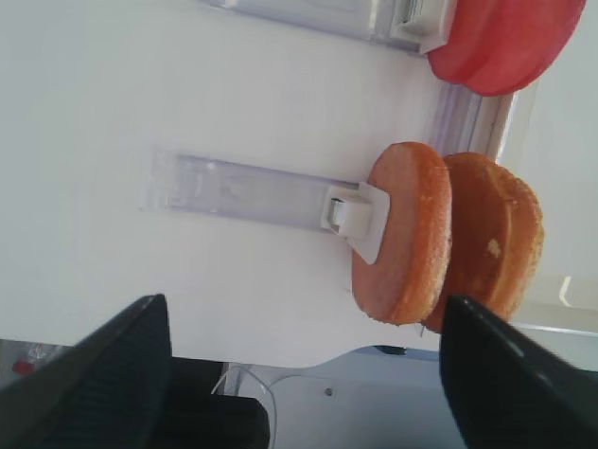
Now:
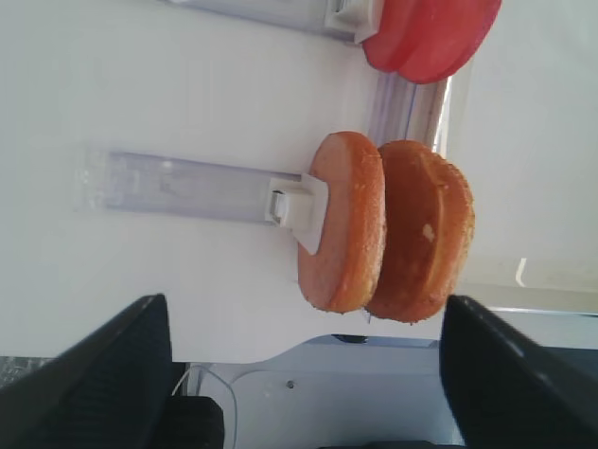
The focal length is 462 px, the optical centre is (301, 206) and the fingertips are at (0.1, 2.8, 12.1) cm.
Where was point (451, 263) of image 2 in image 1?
[517, 281]
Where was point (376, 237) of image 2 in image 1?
[440, 250]
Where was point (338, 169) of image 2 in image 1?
[402, 179]
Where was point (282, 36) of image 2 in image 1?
[346, 46]
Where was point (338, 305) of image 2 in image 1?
[397, 317]
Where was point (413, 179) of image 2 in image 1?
[479, 193]
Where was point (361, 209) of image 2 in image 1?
[427, 221]
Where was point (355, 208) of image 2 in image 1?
[420, 220]
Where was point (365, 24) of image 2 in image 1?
[433, 35]
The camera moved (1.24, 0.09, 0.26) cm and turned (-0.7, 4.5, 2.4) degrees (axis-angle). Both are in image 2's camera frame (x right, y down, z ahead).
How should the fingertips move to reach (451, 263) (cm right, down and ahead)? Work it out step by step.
In image 1: (517, 281)
Lens distortion: small
Without the rotation = (517, 281) rotated by (0.7, -4.5, -2.4) degrees = (477, 265)
Shift in x = 477 − 451 = 26 px
Pixels from centre = 477 − 301 = 176 px
Depth = (focal length × move right − pixels from centre × move ahead) / shift = (462 × 1.24 − 176 × 0.26) / 26 = (572.88 − 45.76) / 26 = 527.12 / 26 = 20.3 cm
Right of the camera = (x − centre x) × depth / focal length = (451 − 301) × 20.3 / 462 = 6.6 cm
Down from the camera = (y − centre y) × depth / focal length = (263 − 206) × 20.3 / 462 = 2.5 cm
Offset = (right, down, depth) − fingertips = (6.6, 2.5, 20.3) − (0.1, 2.8, 12.1) = (6.5, -0.3, 8.2) cm
Between the fingers? no
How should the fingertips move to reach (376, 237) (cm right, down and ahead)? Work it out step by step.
In image 1: (440, 250)
Lens distortion: small
Without the rotation = (440, 250) rotated by (0.7, -4.5, -2.4) degrees = (403, 238)
Shift in x = 403 − 376 = 27 px
Pixels from centre = 403 − 301 = 102 px
Depth = (focal length × move right − pixels from centre × move ahead) / shift = (462 × 1.24 − 102 × 0.26) / 27 = (572.88 − 26.52) / 27 = 546.36 / 27 = 20.2 cm
Right of the camera = (x − centre x) × depth / focal length = (376 − 301) × 20.2 / 462 = 3.3 cm
Down from the camera = (y − centre y) × depth / focal length = (237 − 206) × 20.2 / 462 = 1.4 cm
Offset = (right, down, depth) − fingertips = (3.3, 1.4, 20.2) − (0.1, 2.8, 12.1) = (3.2, -1.4, 8.1) cm
Between the fingers? no
